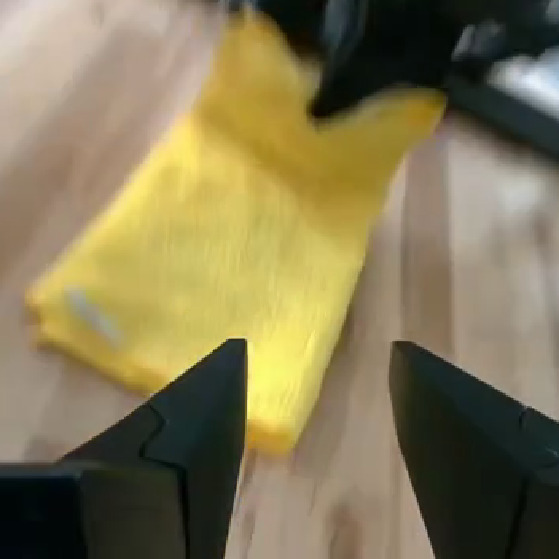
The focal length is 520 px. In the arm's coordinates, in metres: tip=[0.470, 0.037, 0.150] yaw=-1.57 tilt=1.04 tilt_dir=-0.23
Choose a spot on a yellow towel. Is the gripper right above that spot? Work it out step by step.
Yellow towel: pixel (218, 257)
Going straight down, the gripper lands at: (176, 523)
Gap right in the image: about 0.006 m
Gap up in the image: about 0.145 m
Image right, in the arm's axes = (cos(yaw), sin(yaw)) = (cos(-1.57), sin(-1.57)) = (0.001, -1.000)
Image up, in the arm's axes = (-sin(yaw), cos(yaw)) = (1.000, 0.001)
Move = gap right * image right + gap up * image up = 0.006 * (0.001, -1.000) + 0.145 * (1.000, 0.001) = (0.145, -0.006) m
Goal = tip + move = (0.470, 0.037) + (0.145, -0.006) = (0.615, 0.031) m
Distance to move = sqrt(0.145^2 + (-0.006)^2) = 0.145 m
Lined up (within 0.02 m)? 0.145 >= 0.02, so no
